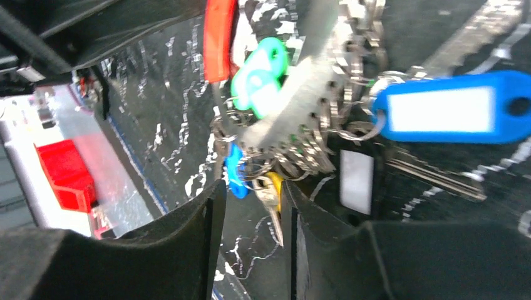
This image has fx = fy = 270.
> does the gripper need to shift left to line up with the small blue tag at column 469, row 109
no
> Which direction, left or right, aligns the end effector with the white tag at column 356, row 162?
right
